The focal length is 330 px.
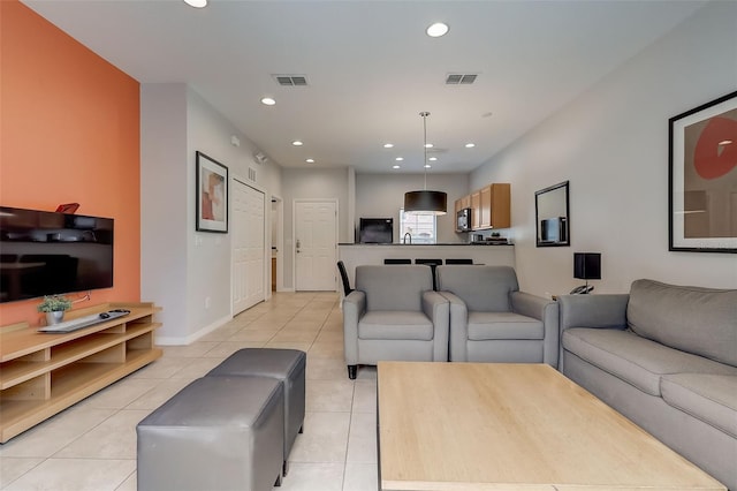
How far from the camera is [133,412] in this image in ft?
7.01

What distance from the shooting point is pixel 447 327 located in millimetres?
2602

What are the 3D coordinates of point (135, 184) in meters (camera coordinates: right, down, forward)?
(-2.47, -0.64, 3.45)

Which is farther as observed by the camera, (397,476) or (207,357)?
(207,357)

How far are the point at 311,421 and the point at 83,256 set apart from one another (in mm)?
2253

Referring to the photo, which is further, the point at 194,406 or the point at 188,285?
the point at 188,285

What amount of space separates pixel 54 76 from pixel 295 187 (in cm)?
492

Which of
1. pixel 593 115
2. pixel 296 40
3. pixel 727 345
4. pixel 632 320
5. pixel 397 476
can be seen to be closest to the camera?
pixel 397 476

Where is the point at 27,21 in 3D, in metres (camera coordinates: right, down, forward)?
(-2.46, -1.62, 2.35)

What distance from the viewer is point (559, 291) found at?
4.07m

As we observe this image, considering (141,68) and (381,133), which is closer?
(141,68)

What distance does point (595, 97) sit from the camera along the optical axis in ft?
11.1

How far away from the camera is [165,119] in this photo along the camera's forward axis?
3500mm

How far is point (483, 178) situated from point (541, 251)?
109 inches

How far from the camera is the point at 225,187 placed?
4.37 metres

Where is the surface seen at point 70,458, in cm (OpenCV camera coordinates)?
(-152, 109, 167)

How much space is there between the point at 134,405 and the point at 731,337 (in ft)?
11.8

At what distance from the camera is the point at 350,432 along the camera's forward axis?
1.90 m

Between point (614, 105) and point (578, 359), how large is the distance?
2.47 metres

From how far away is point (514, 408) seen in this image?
1391 mm

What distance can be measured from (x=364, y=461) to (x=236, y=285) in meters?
3.76

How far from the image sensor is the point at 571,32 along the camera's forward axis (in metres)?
2.60

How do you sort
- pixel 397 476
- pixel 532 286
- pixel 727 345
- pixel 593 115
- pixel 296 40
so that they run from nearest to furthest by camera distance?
pixel 397 476, pixel 727 345, pixel 296 40, pixel 593 115, pixel 532 286
